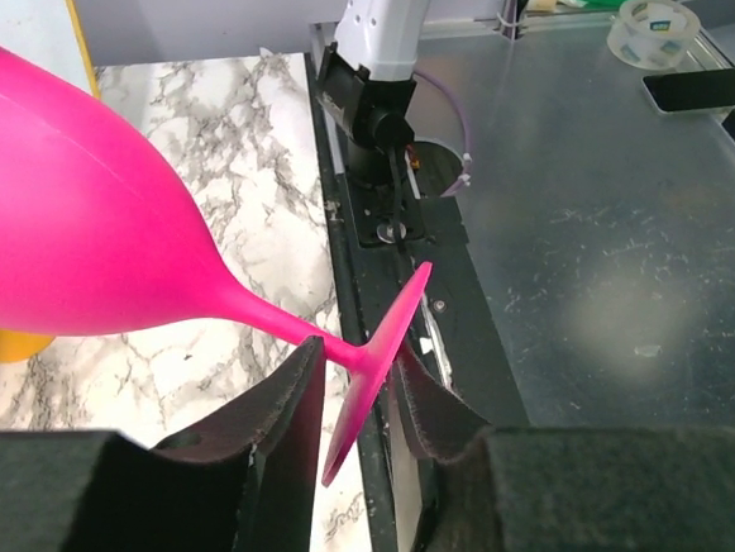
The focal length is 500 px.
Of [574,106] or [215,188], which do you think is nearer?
[215,188]

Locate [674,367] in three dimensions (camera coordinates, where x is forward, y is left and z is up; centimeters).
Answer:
(44.7, -28.5, -8.5)

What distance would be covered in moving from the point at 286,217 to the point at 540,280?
27.4cm

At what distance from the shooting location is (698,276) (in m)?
0.504

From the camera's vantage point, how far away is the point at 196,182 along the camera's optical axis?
56.4 centimetres

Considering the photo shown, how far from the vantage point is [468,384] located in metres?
0.434

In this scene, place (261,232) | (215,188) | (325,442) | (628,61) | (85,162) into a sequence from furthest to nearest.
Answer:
(628,61)
(215,188)
(261,232)
(325,442)
(85,162)

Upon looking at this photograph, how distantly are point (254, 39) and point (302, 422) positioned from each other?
0.752 m

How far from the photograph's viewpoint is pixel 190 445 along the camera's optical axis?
0.231 ft

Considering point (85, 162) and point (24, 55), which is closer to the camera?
point (85, 162)

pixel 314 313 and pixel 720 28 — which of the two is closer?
pixel 314 313

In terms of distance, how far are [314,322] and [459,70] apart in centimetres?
43.6

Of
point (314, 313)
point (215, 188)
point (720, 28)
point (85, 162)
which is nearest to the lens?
point (85, 162)

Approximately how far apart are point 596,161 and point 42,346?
2.045 feet

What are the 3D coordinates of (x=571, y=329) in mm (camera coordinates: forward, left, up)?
(467, -195, -51)

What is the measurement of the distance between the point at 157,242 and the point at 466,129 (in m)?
0.533

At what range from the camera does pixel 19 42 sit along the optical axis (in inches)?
19.47

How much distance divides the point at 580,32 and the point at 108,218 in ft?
2.654

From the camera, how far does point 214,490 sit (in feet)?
0.179

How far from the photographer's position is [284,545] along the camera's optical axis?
93mm

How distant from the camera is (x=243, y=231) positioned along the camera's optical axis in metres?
0.528

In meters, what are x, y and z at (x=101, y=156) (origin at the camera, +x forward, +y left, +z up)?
(0.143, 0.076, 0.034)

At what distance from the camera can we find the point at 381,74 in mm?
421
